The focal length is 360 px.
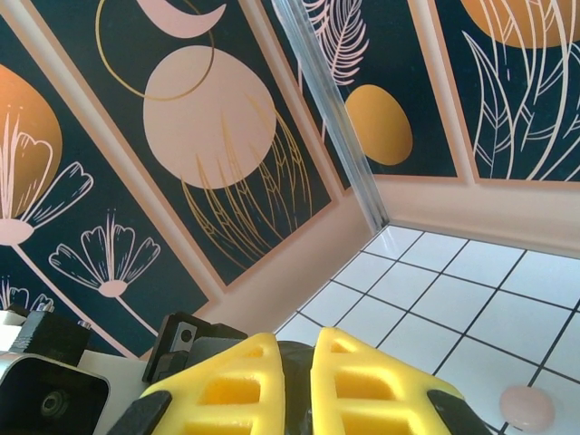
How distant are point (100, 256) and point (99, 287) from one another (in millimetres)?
52

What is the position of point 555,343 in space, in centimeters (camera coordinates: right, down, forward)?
(33.6, 15.4, 44.7)

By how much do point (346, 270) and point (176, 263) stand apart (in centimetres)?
35.1

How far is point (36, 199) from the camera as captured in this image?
20.78 inches

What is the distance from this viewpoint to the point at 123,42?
56.0cm

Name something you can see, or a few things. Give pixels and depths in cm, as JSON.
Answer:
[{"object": "tiled floor", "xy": [471, 309], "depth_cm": 54.5}]

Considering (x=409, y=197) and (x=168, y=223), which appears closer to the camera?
(x=168, y=223)

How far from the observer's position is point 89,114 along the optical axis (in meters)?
0.549

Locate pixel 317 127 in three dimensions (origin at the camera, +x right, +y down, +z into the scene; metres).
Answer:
(0.061, -0.205, 0.782)

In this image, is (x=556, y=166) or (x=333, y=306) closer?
(x=556, y=166)

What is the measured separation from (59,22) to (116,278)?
15.64 inches

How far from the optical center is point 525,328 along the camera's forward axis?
0.481 meters

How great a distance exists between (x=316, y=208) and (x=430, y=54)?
380mm

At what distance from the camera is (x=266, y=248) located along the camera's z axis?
75.5 cm

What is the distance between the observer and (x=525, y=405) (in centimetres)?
39.3

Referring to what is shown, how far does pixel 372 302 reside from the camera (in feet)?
2.146

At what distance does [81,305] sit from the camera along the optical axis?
1.899 feet

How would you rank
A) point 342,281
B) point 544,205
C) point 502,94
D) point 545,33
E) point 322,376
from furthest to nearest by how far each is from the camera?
point 342,281 → point 544,205 → point 502,94 → point 545,33 → point 322,376
